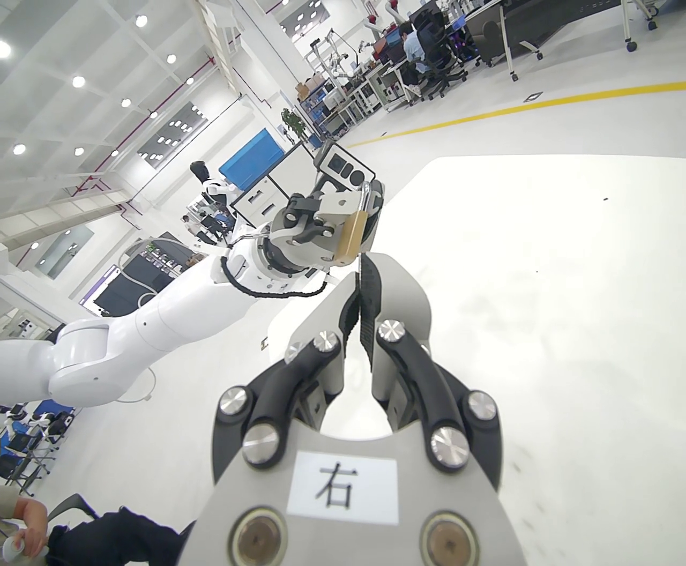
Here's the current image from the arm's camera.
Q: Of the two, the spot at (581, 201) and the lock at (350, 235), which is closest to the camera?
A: Weighing the spot at (581, 201) against the lock at (350, 235) for camera distance, the nearer is the lock at (350, 235).
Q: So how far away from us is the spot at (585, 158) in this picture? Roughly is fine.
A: From the lens, the spot at (585, 158) is about 0.32 m away.
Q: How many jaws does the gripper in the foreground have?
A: Two
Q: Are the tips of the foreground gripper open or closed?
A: Closed or nearly closed
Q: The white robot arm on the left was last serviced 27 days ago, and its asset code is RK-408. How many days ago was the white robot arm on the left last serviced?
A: The white robot arm on the left was last serviced 27 days ago.
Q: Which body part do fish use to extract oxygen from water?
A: Their gills
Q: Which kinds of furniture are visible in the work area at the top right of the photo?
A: Desks and office chairs
